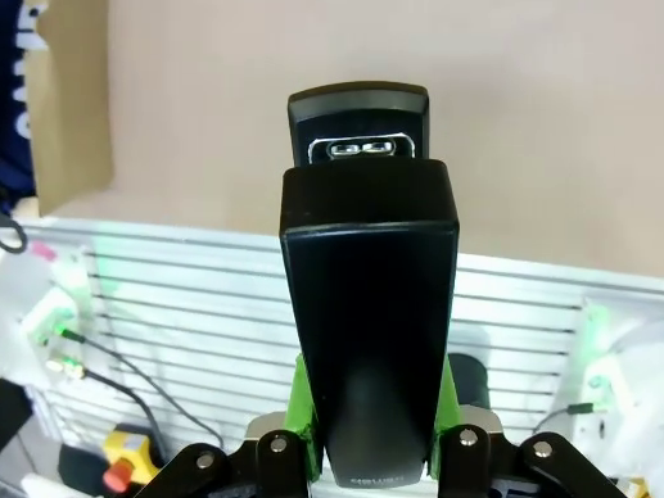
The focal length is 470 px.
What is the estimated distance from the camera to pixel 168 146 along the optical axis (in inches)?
12.18

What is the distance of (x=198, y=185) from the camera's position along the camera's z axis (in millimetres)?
317

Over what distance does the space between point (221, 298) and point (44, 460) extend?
238.7 centimetres

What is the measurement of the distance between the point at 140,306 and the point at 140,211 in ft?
0.86

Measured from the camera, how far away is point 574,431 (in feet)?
1.59

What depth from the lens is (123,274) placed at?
0.54 m

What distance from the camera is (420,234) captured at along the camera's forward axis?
0.269ft

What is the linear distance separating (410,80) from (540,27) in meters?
0.09

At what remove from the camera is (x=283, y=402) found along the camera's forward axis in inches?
22.66

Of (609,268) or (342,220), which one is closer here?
(342,220)

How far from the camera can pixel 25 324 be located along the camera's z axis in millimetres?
488

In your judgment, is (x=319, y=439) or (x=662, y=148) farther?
(x=662, y=148)

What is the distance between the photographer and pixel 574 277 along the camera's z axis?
440 millimetres

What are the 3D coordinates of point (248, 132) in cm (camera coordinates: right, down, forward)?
(-5.4, -7.6, 29.5)

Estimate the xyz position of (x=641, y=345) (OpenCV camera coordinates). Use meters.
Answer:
(0.329, 0.100, 0.414)

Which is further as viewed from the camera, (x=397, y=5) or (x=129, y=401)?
(x=129, y=401)

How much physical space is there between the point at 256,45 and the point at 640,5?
0.797 ft
